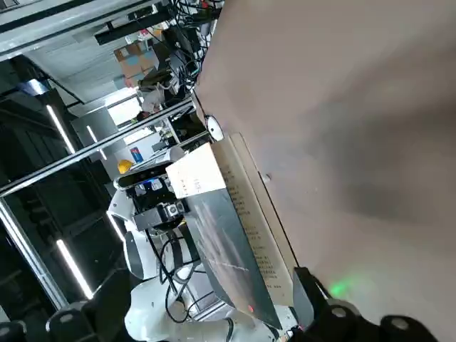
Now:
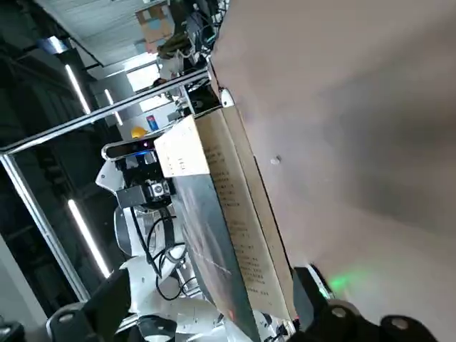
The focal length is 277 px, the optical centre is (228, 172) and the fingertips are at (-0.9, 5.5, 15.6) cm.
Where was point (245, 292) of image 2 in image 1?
[263, 284]
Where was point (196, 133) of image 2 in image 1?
[212, 156]
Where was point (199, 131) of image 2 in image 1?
[214, 154]
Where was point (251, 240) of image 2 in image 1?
[262, 241]
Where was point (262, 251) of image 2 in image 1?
[273, 248]
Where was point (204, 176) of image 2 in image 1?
[220, 191]
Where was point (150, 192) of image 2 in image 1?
[165, 212]
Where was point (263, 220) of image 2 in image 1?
[271, 224]
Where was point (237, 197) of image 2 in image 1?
[247, 206]
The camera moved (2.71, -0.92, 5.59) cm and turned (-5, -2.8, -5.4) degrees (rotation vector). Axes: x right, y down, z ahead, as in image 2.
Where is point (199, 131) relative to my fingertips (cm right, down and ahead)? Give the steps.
In image 1: (214, 154)
Lens distortion: small
With the camera's turn undone = (214, 154) rotated by (5, 2.8, 5.4) degrees = (230, 129)
Parallax in x = 230 - 199 = 31 px
Pixels from centre = 230 - 228 = 2 px
Depth = (focal length * move right - pixels from centre * move ahead) / parallax = (277 * 2.71 - 2 * 5.59) / 31 = (750.67 - 11.18) / 31 = 739.49 / 31 = 23.9 cm
Right of the camera = (x - centre x) * depth / focal length = (199 - 228) * 23.9 / 277 = -2.5 cm
Down from the camera = (y - centre y) * depth / focal length = (131 - 172) * 23.9 / 277 = -3.5 cm
Offset = (right, down, depth) - fingertips = (-2.5, -3.5, 23.9) - (-0.9, 5.5, 15.6) = (-1.6, -9.0, 8.3) cm
Would the fingertips close on that exact spot? no
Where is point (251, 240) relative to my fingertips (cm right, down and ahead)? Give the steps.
In image 1: (262, 241)
Lens distortion: small
With the camera's turn undone = (262, 241) rotated by (5, 2.8, 5.4) degrees = (270, 220)
Parallax in y = 220 - 240 = -20 px
Pixels from centre = 220 - 172 = 48 px
Depth = (focal length * move down - pixels from centre * move ahead) / parallax = (277 * (-0.92) - 48 * 5.59) / (-20) = (-254.84 - 268.32) / (-20) = -523.16 / (-20) = 26.2 cm
Right of the camera = (x - centre x) * depth / focal length = (251 - 228) * 26.2 / 277 = 2.2 cm
Down from the camera = (y - centre y) * depth / focal length = (240 - 172) * 26.2 / 277 = 6.4 cm
Offset = (right, down, depth) - fingertips = (2.2, 6.4, 26.2) - (-0.9, 5.5, 15.6) = (3.1, 0.9, 10.6) cm
Would the fingertips close on that exact spot? no
